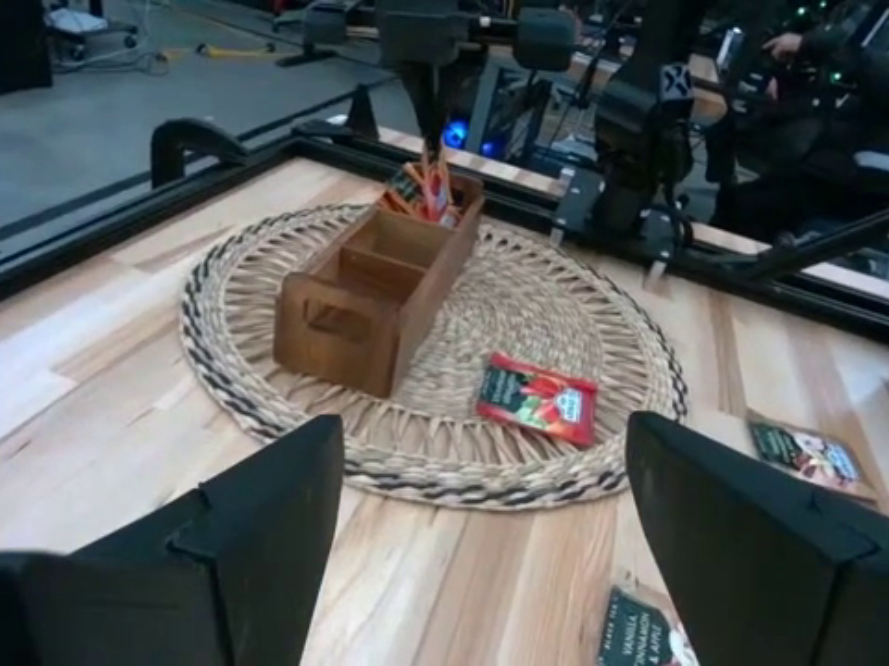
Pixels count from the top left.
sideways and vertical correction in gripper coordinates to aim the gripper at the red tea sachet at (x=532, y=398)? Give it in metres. right by 0.052 metres and down by 0.115 metres
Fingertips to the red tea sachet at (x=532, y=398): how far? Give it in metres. ~0.287 metres
